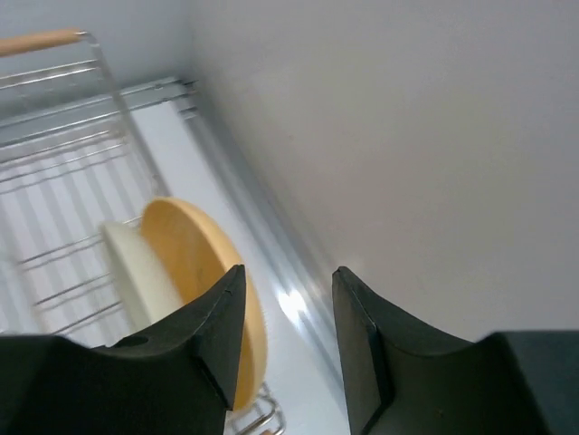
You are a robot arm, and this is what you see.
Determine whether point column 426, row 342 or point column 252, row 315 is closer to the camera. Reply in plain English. Point column 426, row 342, I think.
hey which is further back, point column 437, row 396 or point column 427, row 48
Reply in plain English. The more distant is point column 427, row 48.
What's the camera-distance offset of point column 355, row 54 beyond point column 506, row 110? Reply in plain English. About 0.079 m.
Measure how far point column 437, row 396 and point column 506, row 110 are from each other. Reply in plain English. They're about 0.185 m apart.
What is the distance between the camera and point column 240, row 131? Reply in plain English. Point column 240, row 131 sits about 0.521 m away.
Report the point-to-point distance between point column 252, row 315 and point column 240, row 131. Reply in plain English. About 0.338 m.
